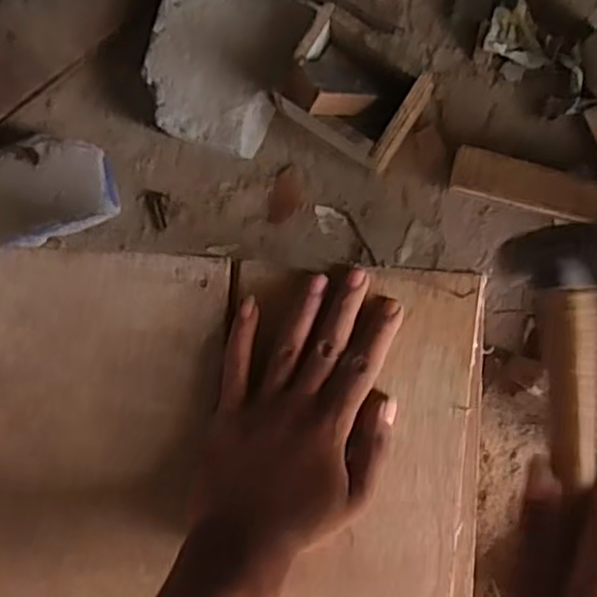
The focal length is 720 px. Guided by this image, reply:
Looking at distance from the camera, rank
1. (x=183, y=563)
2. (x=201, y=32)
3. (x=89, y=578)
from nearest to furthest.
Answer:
(x=183, y=563)
(x=89, y=578)
(x=201, y=32)

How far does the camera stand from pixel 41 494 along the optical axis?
1.427 feet

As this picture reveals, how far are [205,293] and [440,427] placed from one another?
163mm

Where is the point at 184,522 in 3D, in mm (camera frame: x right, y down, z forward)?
(-67, 133, 433)

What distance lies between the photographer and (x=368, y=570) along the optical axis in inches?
16.93

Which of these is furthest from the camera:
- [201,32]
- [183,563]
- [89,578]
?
[201,32]

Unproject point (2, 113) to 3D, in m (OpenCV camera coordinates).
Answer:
(-0.363, -0.227, 0.953)

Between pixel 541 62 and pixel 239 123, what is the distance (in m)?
0.400

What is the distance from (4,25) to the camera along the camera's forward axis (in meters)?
0.944

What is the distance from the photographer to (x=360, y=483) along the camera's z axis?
40.9cm

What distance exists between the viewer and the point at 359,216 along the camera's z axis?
96.0 cm

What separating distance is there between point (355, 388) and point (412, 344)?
1.89 inches

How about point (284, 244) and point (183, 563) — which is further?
point (284, 244)

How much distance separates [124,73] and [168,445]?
677 millimetres

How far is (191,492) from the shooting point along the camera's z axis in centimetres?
43.5

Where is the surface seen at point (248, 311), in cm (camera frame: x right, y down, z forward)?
(-2.8, 0.8, 43.3)

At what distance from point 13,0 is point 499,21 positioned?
606 mm

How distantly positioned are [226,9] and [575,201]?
1.621 feet

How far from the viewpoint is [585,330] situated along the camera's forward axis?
1.007ft

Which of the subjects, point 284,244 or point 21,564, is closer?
point 21,564

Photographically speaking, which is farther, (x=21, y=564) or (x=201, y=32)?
(x=201, y=32)

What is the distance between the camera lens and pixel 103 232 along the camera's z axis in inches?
37.93

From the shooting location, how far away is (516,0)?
3.011ft
